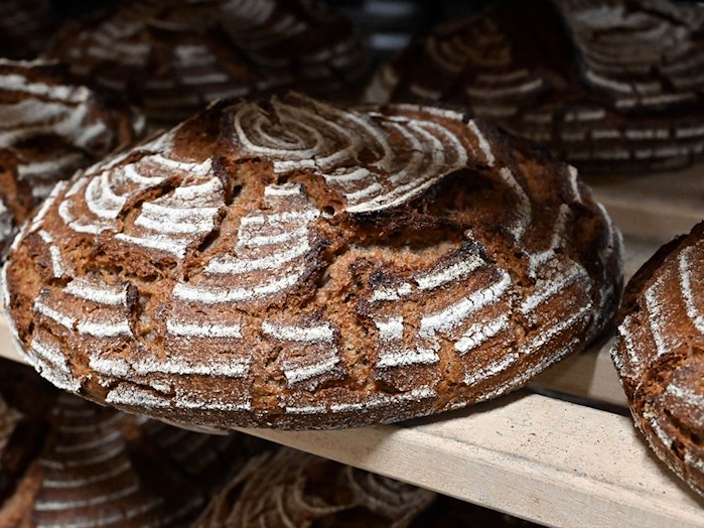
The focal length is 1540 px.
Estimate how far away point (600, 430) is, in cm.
62.5
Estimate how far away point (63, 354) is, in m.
0.662
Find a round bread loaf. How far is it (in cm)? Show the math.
Pixel: (312, 270)
Edge pixels: (5, 285), (619, 245)
Span in the image = √((619 - 5)² + (285 - 245)²) = 615 px
True span ≈ 26.0 cm
Depth = focal length · true span / span in the image = 1540 · 26.0 / 615 = 65.1 cm
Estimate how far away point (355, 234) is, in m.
0.641
